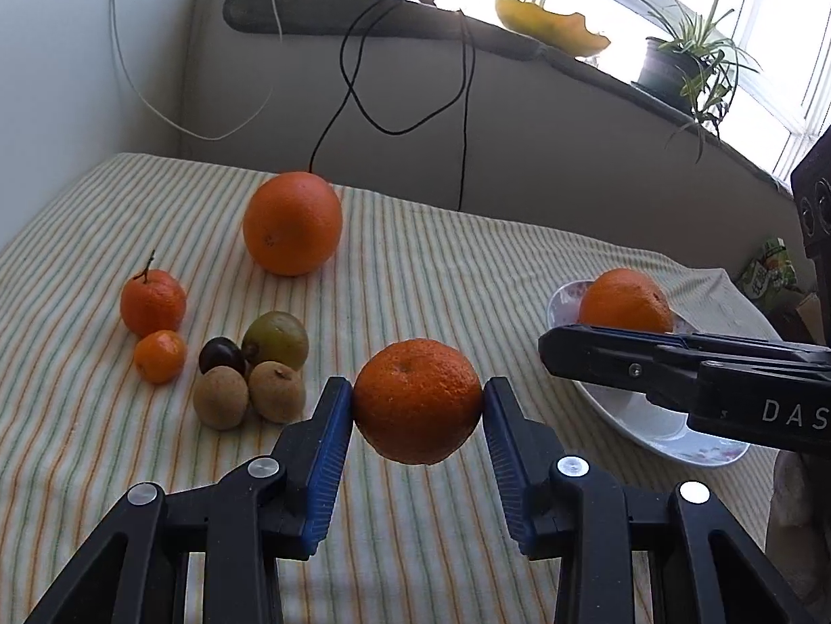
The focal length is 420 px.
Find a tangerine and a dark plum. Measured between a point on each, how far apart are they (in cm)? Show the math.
Tangerine: pixel (417, 402), depth ≈ 10.7 cm
Dark plum: pixel (220, 354), depth ≈ 17.7 cm
Offset across the image ≈ 9.2 cm
Depth offset = 17.7 - 10.7 = 7.0 cm
Distance = sqrt(offset across the image^2 + depth offset^2) = sqrt(9.2^2 + 7.0^2) = 11.6 cm
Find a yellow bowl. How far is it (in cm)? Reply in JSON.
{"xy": [552, 24], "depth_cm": 47.4}
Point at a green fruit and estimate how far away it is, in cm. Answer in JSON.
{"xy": [276, 339], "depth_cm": 18.6}
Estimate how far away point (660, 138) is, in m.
0.576
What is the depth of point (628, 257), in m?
0.436
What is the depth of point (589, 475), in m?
0.072
